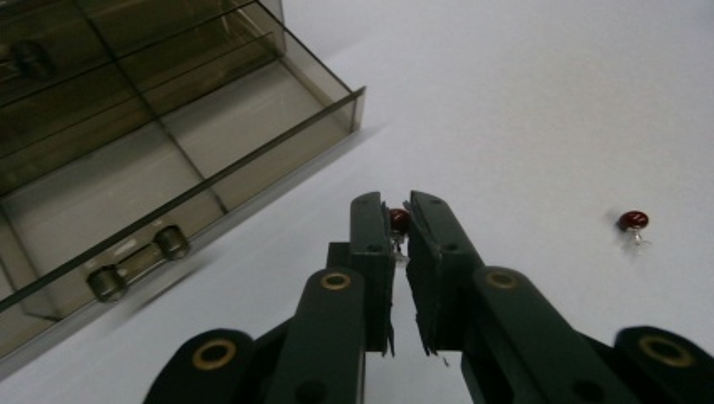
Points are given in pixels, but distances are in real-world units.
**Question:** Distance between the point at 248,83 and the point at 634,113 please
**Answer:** 8.6 in.

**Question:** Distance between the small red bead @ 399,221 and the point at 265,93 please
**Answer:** 5.3 in.

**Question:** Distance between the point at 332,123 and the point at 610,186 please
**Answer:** 5.7 in.

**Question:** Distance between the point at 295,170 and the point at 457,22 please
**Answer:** 6.0 in.

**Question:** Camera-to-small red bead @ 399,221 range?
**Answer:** 3.6 in.

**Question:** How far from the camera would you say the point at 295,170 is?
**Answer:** 6.9 in.

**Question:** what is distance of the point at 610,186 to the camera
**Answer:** 7.3 in.

